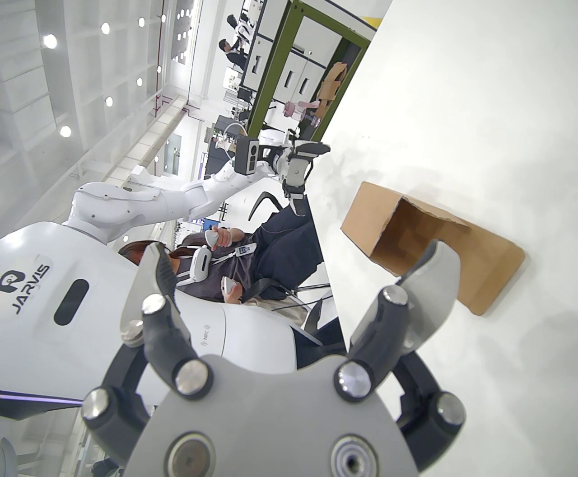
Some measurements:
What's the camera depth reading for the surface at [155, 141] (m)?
5.809 m
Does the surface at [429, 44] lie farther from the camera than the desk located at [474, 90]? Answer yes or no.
yes
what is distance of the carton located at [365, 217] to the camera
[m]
0.287 m
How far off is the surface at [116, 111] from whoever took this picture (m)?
4.827 m
